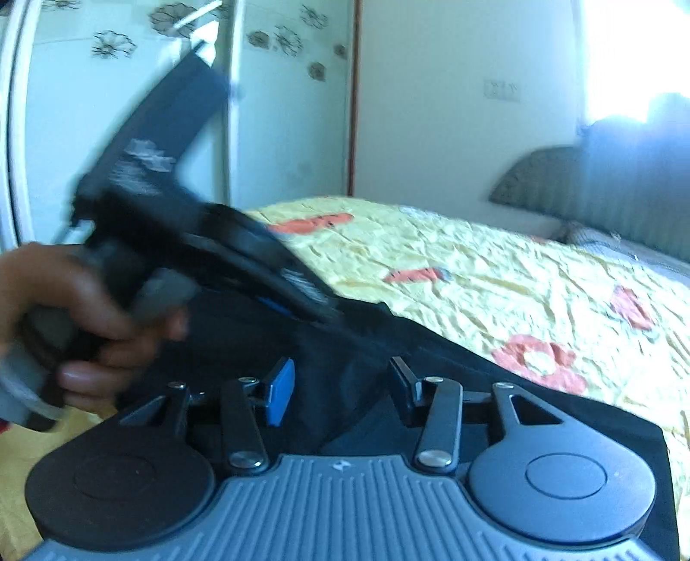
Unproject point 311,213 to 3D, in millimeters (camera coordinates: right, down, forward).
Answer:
(-72, -168, 695)

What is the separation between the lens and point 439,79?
1.262 m

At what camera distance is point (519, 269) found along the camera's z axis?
49.0 centimetres

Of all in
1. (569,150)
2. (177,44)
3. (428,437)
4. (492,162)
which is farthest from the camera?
(492,162)

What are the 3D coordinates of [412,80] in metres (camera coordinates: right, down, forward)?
(0.341, -1.036, 1.333)

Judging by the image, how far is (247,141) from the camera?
1.159 metres

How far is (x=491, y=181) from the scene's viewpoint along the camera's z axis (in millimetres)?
1304

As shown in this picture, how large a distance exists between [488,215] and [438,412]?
4.887 ft

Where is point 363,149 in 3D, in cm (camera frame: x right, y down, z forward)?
(10.5, -75.2, 161.5)

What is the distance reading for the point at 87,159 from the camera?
671mm

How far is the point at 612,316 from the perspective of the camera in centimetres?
34.9

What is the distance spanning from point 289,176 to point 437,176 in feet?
2.315

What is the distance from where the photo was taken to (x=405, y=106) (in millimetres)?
1407

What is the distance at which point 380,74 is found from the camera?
4.598ft

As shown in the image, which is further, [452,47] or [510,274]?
[452,47]

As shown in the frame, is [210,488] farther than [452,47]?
No

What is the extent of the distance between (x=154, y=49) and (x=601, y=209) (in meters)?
1.808

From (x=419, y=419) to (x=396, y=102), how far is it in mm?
1677

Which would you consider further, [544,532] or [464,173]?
[464,173]

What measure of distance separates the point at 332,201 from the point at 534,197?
95.4 centimetres

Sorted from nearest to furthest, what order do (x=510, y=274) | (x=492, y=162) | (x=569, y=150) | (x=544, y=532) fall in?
(x=544, y=532) → (x=510, y=274) → (x=569, y=150) → (x=492, y=162)

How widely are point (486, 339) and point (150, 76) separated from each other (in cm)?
114.9

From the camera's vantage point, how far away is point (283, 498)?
4.5 cm
